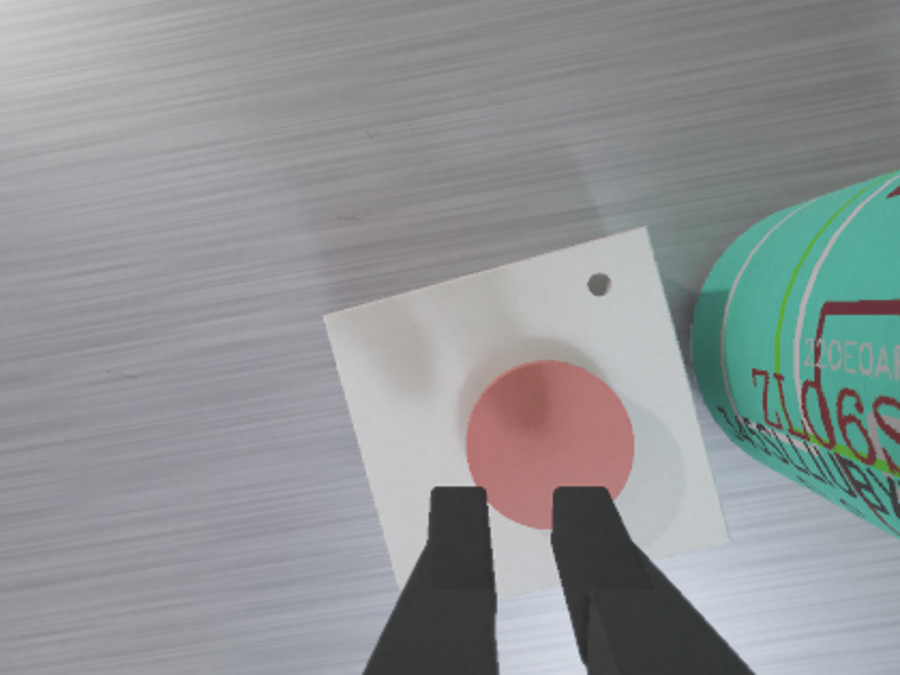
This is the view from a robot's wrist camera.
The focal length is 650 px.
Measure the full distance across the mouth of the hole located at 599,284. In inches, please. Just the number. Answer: 0.2
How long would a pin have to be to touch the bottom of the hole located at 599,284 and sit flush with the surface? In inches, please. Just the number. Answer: 0.2
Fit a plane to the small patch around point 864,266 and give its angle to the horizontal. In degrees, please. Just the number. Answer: 90
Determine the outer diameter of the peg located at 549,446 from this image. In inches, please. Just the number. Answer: 1.2
